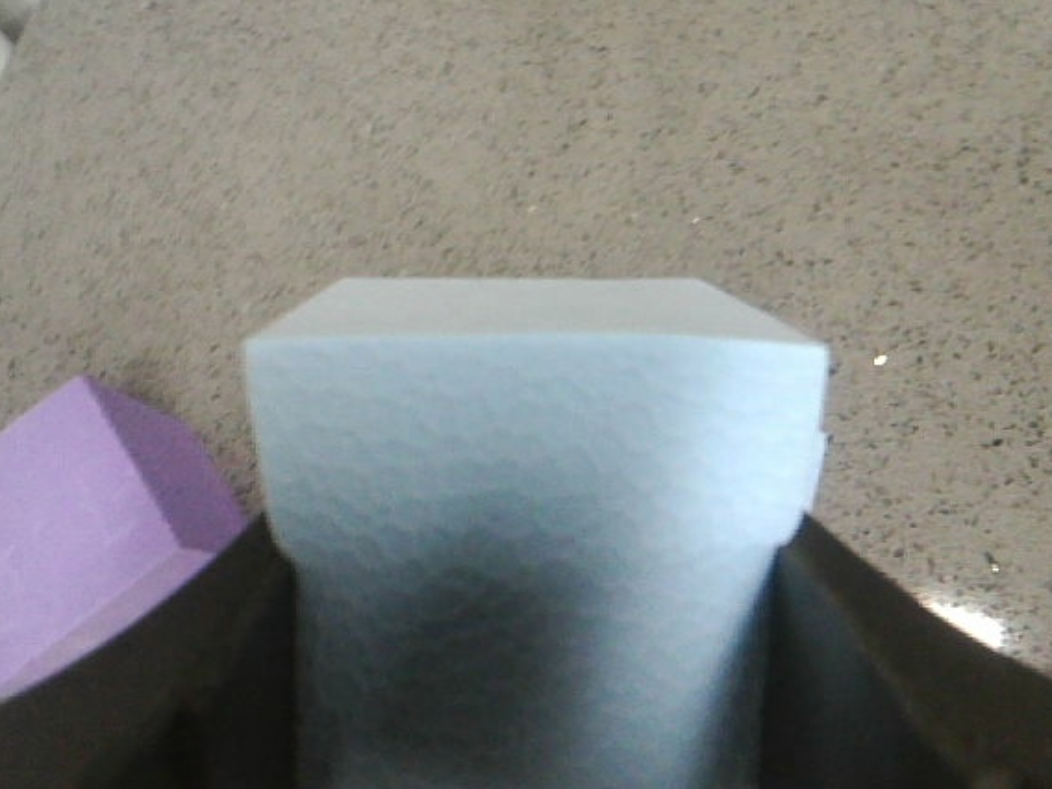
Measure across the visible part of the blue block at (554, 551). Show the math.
Actual size ≈ 5.2 cm
Endpoints: (282, 551), (776, 551)
Size in the image = 776 - 282 = 494 px
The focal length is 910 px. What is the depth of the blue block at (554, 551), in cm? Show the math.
Depth = focal length · actual size / size in the image = 910 · 5.2 / 494 = 9.6 cm
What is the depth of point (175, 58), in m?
0.360
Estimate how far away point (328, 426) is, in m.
0.090
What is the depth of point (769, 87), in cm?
31.9
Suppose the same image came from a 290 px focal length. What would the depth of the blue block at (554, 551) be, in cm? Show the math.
Depth = focal length · actual size / size in the image = 290 · 5.2 / 494 = 3.1 cm
